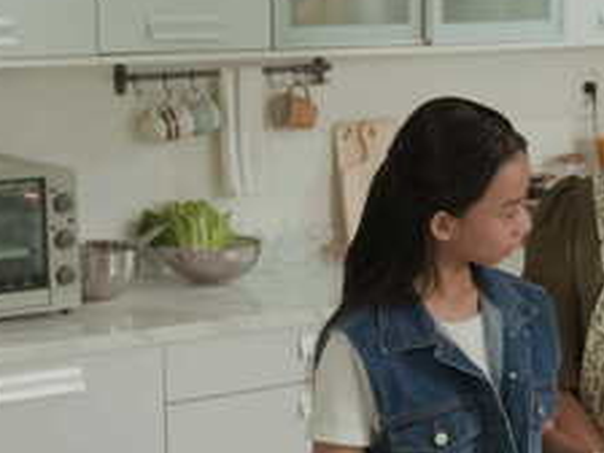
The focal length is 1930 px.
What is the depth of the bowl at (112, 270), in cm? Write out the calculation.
Endpoints: (108, 239), (108, 300)
Actual span: about 13.6 cm
Span in the image = 300 - 239 = 61 px
Distance from the camera = focal length * actual span / span in the image = 1930 * 13.6 / 61 = 430.3 cm
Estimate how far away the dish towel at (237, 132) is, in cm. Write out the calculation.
Endpoints: (229, 67), (238, 197)
Actual span: about 31.5 cm
Span in the image = sqrt((238 - 229)^2 + (197 - 67)^2) = 130 px
Distance from the camera = focal length * actual span / span in the image = 1930 * 31.5 / 130 = 467.7 cm
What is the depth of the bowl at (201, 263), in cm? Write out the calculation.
Endpoints: (154, 258), (262, 244)
Actual span: about 25.1 cm
Span in the image = sqrt((262 - 154)^2 + (258 - 244)^2) = 109 px
Distance from the camera = focal length * actual span / span in the image = 1930 * 25.1 / 109 = 444.4 cm
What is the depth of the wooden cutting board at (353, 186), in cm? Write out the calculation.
Endpoints: (392, 120), (342, 245)
Actual span: about 34.3 cm
Span in the image = sqrt((392 - 342)^2 + (245 - 120)^2) = 135 px
Distance from the camera = focal length * actual span / span in the image = 1930 * 34.3 / 135 = 490.4 cm
